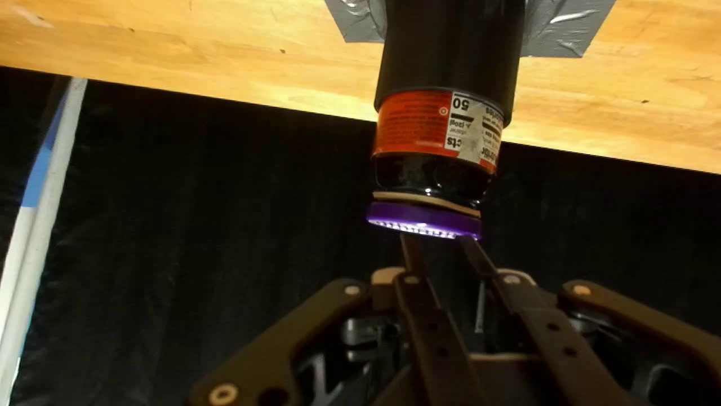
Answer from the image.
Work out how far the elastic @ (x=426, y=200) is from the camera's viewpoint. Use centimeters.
About 21.2cm.
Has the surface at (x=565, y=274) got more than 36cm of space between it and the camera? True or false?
True
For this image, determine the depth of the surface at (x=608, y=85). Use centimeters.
The depth is 31.6cm.
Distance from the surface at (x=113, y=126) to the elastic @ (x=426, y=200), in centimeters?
That's roughly 73.6cm.
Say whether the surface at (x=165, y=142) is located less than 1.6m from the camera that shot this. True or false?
True
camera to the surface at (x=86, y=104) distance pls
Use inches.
Roughly 29.6in.
